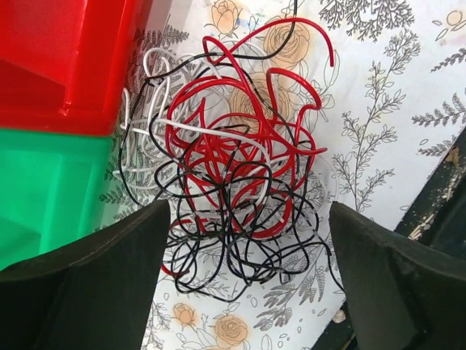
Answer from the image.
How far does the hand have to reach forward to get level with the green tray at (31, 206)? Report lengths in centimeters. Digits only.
5.2

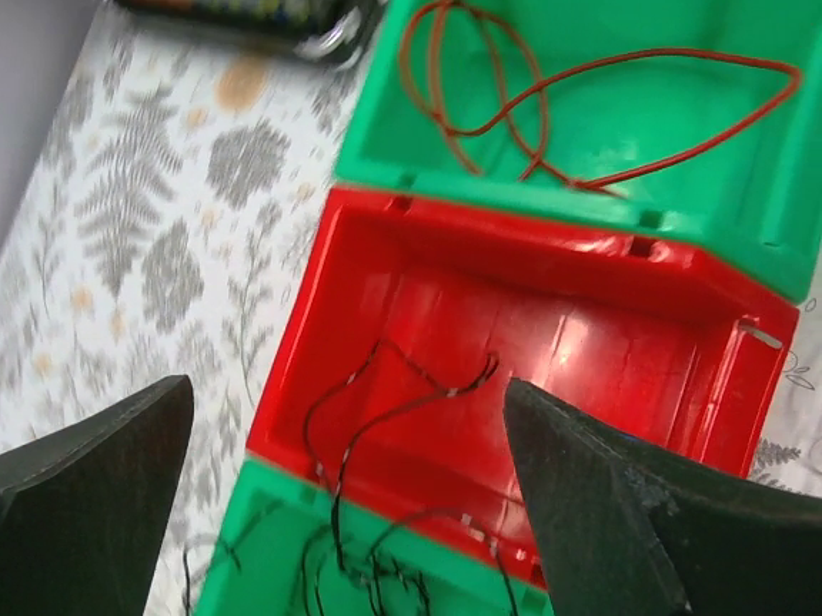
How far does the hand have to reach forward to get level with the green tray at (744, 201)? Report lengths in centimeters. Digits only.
10.8

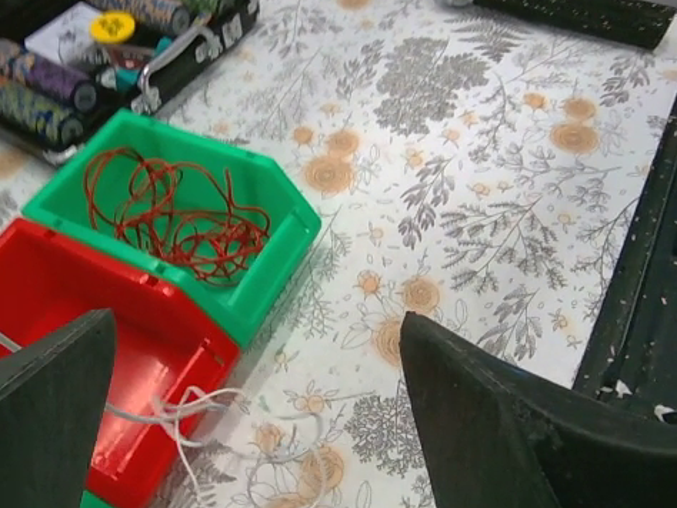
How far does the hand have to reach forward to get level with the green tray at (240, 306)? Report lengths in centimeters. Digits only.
13.3

